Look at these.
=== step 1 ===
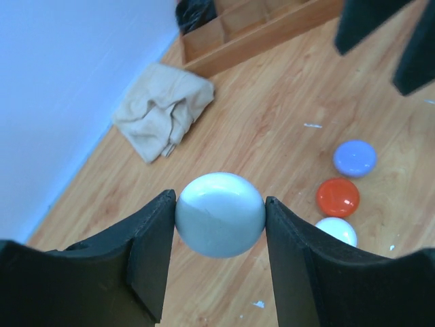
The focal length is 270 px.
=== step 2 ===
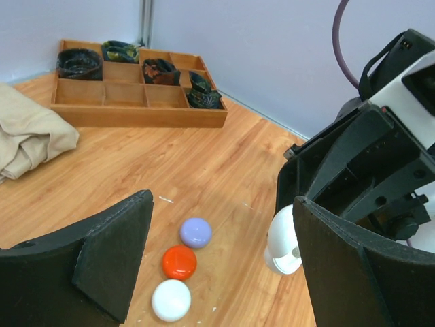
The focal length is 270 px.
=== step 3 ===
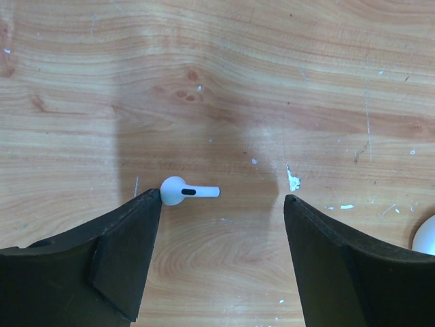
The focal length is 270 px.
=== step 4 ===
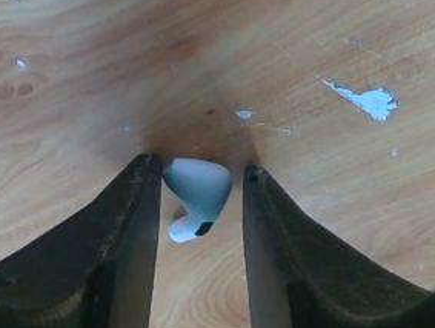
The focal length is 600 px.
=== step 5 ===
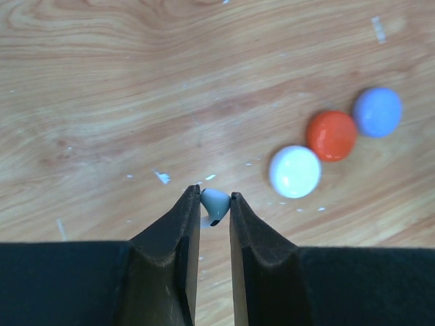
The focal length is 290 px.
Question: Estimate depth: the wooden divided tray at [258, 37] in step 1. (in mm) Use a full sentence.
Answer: The image puts the wooden divided tray at [258, 37] in step 1 at a depth of 459 mm.

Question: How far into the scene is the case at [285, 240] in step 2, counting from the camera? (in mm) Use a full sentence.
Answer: The camera sees the case at [285, 240] in step 2 at a depth of 167 mm.

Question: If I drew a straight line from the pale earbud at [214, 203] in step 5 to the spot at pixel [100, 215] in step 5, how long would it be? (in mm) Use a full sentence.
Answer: The 3D distance between the pale earbud at [214, 203] in step 5 and the spot at pixel [100, 215] in step 5 comes to 149 mm.

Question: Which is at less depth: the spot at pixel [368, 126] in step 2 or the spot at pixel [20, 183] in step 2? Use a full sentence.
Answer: From the camera's viewpoint, the closer of the spot at pixel [368, 126] in step 2 and the spot at pixel [20, 183] in step 2 is the spot at pixel [368, 126] in step 2.

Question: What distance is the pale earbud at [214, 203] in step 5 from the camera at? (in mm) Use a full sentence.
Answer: The pale earbud at [214, 203] in step 5 has a depth from the camera of 132 mm.

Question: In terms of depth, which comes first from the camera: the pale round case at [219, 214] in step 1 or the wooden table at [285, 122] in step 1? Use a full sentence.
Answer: Looking at the pale round case at [219, 214] in step 1 and the wooden table at [285, 122] in step 1, the camera sits closer to the pale round case.

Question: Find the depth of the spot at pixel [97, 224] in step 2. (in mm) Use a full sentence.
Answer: Looking through the camera, the spot at pixel [97, 224] in step 2 is about 94 mm away.

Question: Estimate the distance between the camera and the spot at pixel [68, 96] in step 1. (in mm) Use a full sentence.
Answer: The spot at pixel [68, 96] in step 1 sits 542 mm from the camera.

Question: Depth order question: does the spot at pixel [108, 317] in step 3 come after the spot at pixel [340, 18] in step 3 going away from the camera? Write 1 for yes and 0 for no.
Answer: 0

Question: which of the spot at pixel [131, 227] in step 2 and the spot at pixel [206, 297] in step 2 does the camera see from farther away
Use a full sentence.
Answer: Comparing the spot at pixel [206, 297] in step 2 and the spot at pixel [131, 227] in step 2, the more distant object is the spot at pixel [206, 297] in step 2.

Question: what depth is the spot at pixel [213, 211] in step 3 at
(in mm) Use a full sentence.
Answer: The distance between the lens and the spot at pixel [213, 211] in step 3 is 159 mm.

